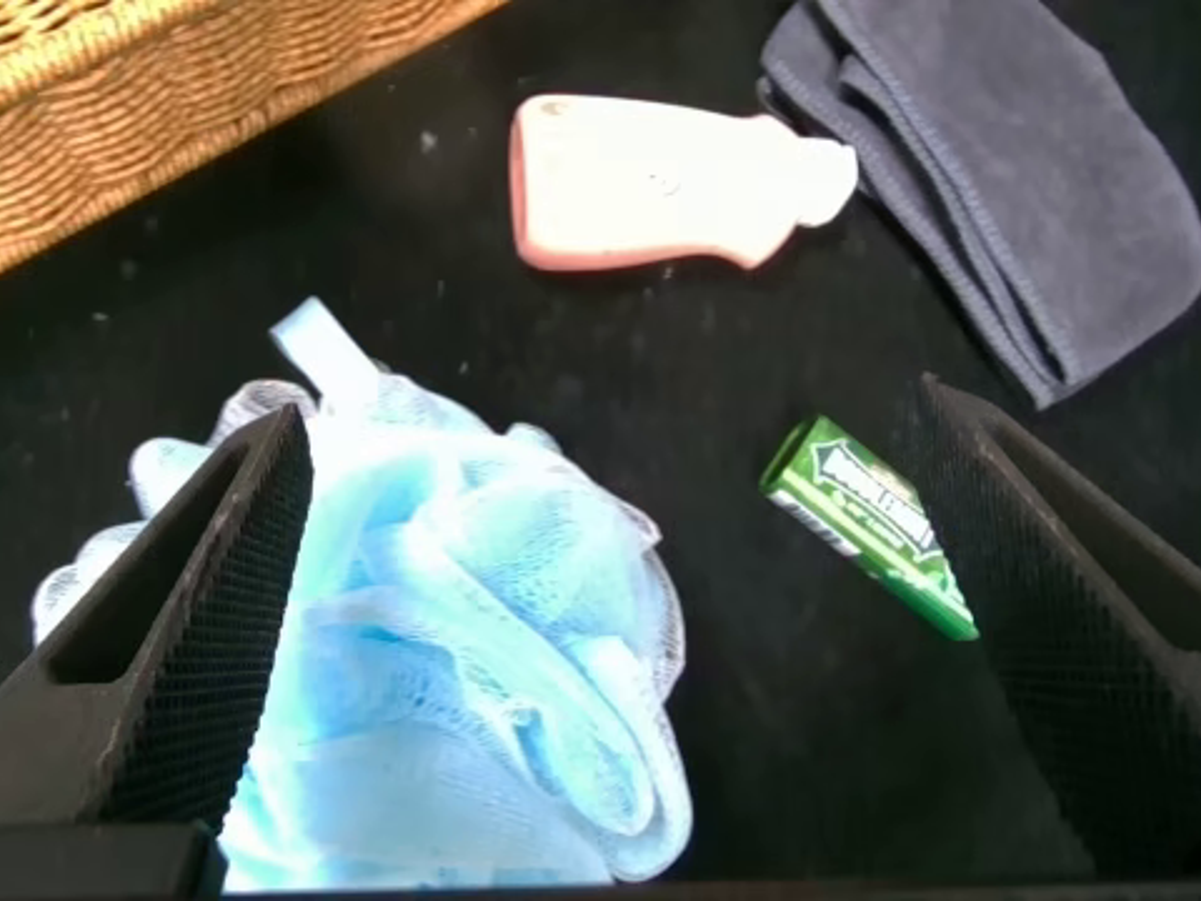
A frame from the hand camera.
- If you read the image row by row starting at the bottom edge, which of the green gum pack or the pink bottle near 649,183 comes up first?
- the green gum pack
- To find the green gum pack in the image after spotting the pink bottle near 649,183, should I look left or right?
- right
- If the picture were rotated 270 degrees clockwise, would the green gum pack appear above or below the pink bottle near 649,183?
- above
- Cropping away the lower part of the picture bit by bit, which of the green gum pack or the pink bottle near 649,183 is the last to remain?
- the pink bottle
